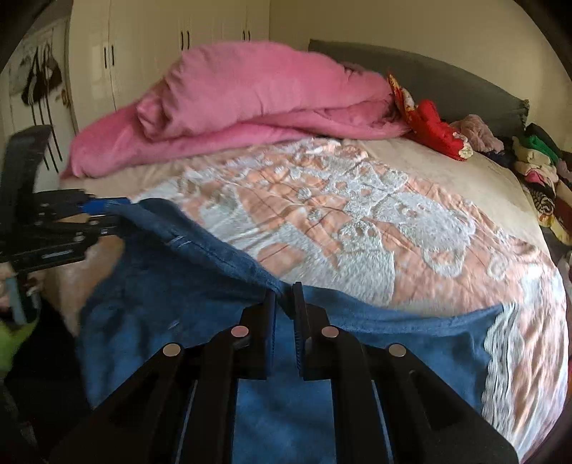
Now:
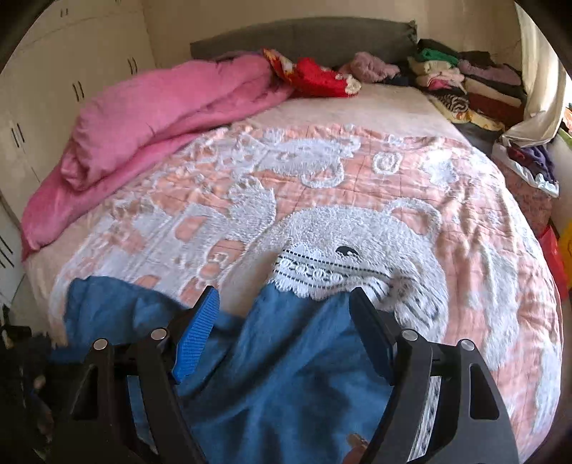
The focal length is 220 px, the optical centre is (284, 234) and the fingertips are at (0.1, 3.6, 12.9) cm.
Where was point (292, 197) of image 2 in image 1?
[413, 276]
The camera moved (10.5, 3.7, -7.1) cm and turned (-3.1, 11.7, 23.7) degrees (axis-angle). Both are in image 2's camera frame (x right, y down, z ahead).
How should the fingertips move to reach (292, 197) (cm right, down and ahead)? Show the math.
Same point in image 1: (413, 276)
Lens distortion: too large to triangulate
Depth by eye ≈ 34.2 cm
Right of the camera ≈ 1.4 cm
Down from the camera ≈ -5.8 cm
From the fingertips = (right, down, depth) - fingertips = (1.4, -5.8, 34.2) - (0.1, 3.6, 12.9) = (1.3, -9.4, 21.3) cm
If I closed now, would that point be between the fingertips? no
